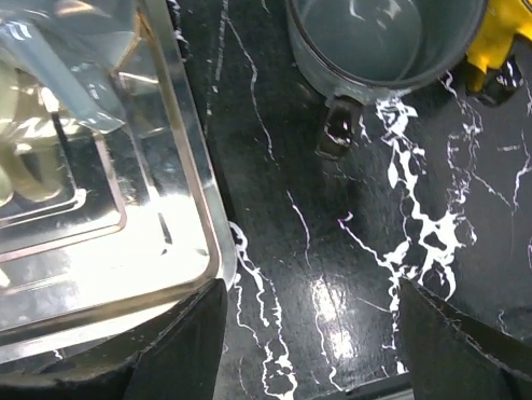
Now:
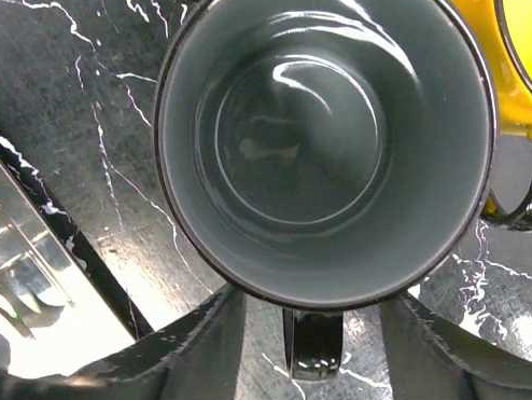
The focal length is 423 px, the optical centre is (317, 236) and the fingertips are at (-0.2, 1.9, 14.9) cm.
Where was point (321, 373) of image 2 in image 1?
[338, 149]
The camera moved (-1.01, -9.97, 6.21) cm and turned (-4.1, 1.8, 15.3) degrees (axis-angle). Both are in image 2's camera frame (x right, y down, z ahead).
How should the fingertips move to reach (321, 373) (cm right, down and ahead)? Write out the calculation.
In image 1: (338, 149)
Lens distortion: small
With the camera's turn undone = (338, 149) rotated by (4.1, -1.8, -15.3) degrees = (297, 117)
Disparity in y = 117 - 373 = -256 px
Pixels from centre = 117 - 236 = -119 px
Depth = (focal length * move down - pixels from centre * move ahead) / disparity = (423 * (-9.97) - (-119) * 6.21) / (-256) = (-4217.31 - (-738.99)) / (-256) = -3478.32 / (-256) = 13.6 cm
Right of the camera = (x - centre x) * depth / focal length = (321 - 317) * 13.6 / 423 = 0.1 cm
Down from the camera = (y - centre y) * depth / focal length = (373 - 236) * 13.6 / 423 = 4.4 cm
Offset = (right, down, depth) - fingertips = (0.1, 4.4, 13.6) - (-0.2, 1.9, 14.9) = (0.3, 2.5, -1.3) cm
Is that point where the fingertips would close? maybe
